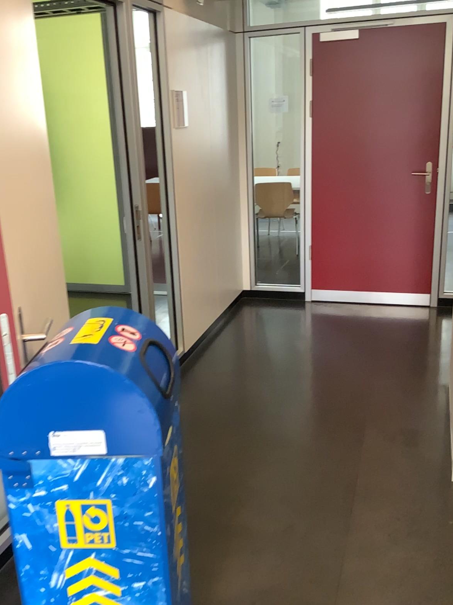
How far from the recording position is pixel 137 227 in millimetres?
3306

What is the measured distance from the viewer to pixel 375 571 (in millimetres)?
2200

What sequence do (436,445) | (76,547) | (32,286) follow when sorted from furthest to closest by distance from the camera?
(436,445) → (32,286) → (76,547)

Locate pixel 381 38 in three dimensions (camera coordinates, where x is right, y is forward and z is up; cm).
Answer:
(113, 449, 192)

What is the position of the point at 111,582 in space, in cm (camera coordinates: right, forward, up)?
(-27, 148, -67)

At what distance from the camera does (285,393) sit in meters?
3.57

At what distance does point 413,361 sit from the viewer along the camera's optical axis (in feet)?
12.9

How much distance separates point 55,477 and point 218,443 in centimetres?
173

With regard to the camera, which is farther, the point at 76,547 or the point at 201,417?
the point at 201,417

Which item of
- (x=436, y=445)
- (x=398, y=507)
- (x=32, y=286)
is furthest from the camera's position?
(x=436, y=445)

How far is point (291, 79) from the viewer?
4.83 meters

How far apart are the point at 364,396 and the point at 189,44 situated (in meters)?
2.49

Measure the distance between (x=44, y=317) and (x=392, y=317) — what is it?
3.41 metres

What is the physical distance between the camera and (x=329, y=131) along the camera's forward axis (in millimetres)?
4814

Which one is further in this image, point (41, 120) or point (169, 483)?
point (41, 120)

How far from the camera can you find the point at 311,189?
4.97 meters

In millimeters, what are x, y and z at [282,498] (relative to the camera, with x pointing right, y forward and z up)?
(234, 2610, -817)

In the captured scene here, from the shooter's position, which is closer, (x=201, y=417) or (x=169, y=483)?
(x=169, y=483)

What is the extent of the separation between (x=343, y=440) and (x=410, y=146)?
8.56 feet

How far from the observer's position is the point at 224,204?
4717 mm

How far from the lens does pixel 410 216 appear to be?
15.9 feet

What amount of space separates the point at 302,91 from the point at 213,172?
1.00 m

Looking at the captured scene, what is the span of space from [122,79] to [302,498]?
2166 mm
